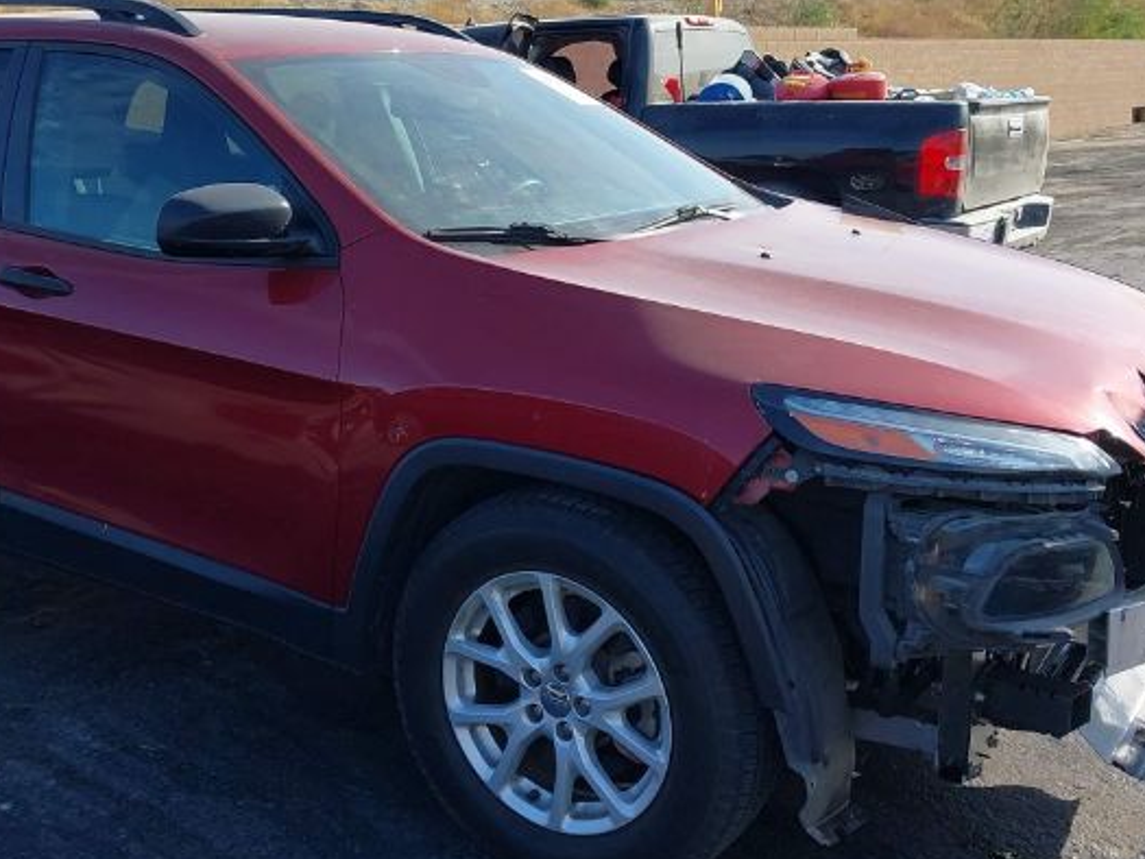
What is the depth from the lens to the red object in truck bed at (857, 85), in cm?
930.5
